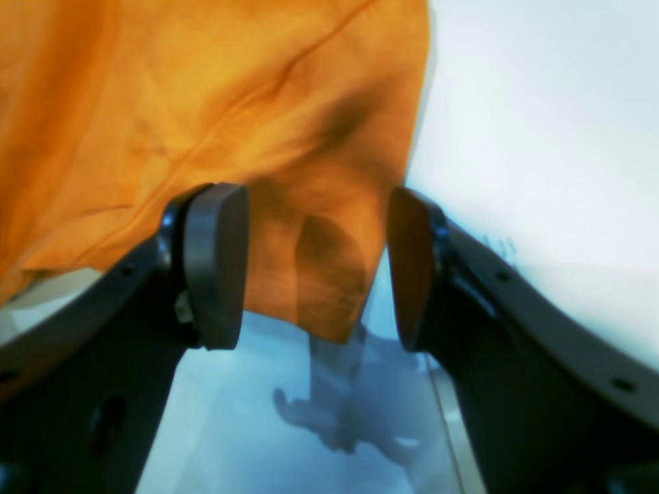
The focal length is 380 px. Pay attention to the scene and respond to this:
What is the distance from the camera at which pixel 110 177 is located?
0.172 meters

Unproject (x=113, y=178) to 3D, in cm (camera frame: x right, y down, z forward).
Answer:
(-10.1, -3.2, 17.1)

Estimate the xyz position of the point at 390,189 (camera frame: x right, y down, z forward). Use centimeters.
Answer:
(2.1, -2.0, 13.2)

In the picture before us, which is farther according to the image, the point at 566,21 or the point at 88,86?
the point at 88,86

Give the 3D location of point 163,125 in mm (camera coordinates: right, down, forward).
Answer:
(-70, -51, 154)

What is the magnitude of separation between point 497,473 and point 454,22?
12.9cm

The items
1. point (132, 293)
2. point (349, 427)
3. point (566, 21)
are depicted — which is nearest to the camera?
point (132, 293)

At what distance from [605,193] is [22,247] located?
258mm

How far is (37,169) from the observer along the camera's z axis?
182 mm

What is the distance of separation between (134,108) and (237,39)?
0.057 m

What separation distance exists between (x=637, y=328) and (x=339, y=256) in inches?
3.77

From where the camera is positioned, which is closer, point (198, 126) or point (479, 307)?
point (479, 307)

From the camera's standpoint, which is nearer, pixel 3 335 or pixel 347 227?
pixel 347 227

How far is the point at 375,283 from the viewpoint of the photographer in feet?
0.465

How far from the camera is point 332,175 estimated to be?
135mm

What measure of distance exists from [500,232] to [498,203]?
10 millimetres

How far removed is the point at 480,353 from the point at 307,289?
84mm

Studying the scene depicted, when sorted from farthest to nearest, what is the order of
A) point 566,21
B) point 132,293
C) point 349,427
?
point 349,427 → point 566,21 → point 132,293

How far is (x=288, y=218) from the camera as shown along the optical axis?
5.60 inches

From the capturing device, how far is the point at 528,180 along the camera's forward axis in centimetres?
12.5

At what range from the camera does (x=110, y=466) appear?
0.064m

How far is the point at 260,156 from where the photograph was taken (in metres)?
0.135

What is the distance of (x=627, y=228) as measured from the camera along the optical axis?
117 mm
